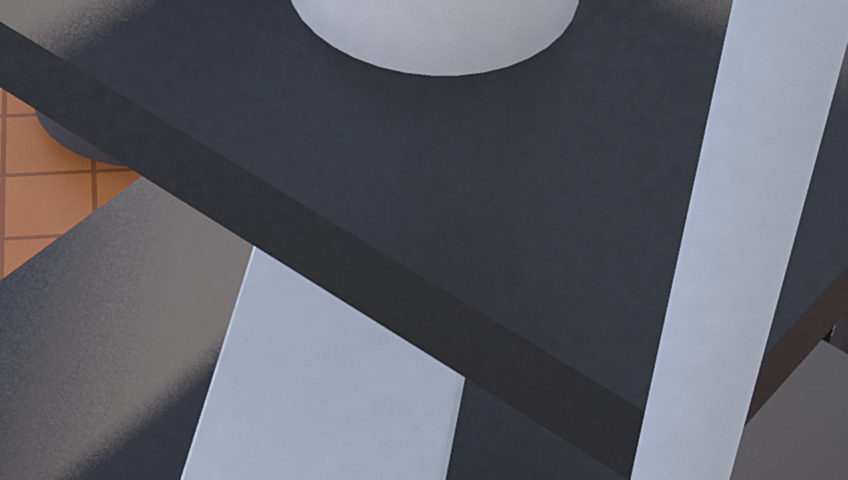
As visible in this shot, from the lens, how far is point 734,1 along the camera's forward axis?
251 mm

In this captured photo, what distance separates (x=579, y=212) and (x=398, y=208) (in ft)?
0.103

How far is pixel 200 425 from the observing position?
0.488 m

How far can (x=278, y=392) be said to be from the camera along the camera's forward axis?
19.55 inches

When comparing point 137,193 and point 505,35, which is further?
point 137,193

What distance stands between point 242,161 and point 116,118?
3.1 cm

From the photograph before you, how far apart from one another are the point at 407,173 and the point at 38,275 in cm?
23.7

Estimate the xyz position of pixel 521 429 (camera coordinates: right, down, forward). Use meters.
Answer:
(0.026, 0.051, 0.533)

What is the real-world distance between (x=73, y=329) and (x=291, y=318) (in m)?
0.071

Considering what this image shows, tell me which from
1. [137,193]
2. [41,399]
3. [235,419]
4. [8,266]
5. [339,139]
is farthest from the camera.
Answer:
[8,266]

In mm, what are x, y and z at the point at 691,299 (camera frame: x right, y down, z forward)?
(38, 8, 282)

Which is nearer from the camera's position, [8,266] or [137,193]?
[137,193]

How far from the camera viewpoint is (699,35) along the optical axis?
38.3 centimetres

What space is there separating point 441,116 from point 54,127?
1.744ft

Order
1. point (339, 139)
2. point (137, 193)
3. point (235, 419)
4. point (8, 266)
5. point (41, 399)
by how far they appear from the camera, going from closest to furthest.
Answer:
point (339, 139) < point (235, 419) < point (41, 399) < point (137, 193) < point (8, 266)

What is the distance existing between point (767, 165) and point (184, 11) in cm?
15.3

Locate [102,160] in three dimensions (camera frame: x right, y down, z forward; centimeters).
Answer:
(-13.9, -3.4, 86.3)

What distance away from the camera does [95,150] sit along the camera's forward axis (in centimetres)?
86.0

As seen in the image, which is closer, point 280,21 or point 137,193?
point 280,21

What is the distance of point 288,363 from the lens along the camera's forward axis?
19.82 inches

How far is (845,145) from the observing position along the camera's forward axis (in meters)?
0.363

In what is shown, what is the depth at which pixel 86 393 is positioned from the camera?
0.532 metres

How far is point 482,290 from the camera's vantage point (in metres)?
0.331
